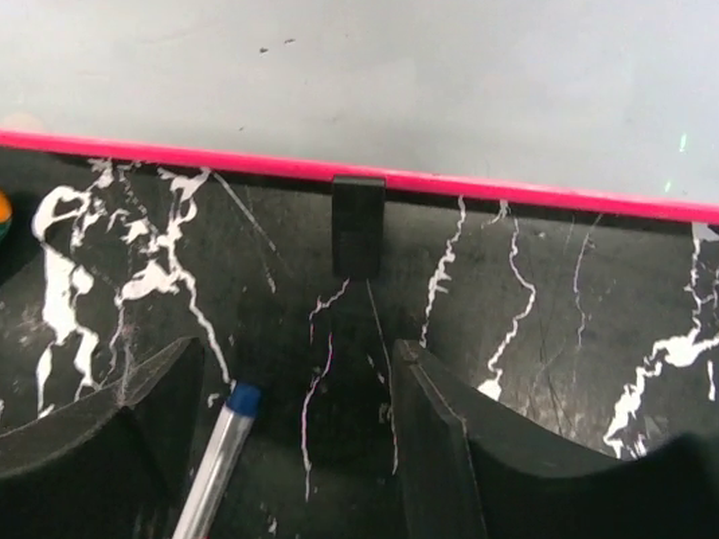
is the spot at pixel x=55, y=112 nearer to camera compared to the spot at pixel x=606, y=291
yes
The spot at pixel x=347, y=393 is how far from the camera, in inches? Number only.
7.2
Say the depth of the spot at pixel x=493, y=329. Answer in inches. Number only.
7.0
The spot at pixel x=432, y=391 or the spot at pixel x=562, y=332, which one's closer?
spot at pixel x=432, y=391
